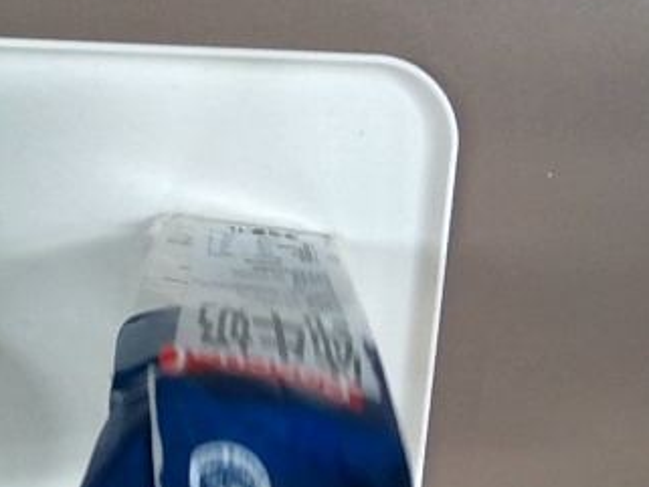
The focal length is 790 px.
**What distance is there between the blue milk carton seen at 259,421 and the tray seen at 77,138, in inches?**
6.9 inches.

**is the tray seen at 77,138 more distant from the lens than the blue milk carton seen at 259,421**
Yes.

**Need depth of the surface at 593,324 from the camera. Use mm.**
348 millimetres.

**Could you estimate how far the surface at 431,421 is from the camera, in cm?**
35.6 centimetres.

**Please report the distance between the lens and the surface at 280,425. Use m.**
0.167 metres.

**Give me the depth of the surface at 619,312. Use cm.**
34.7 centimetres.

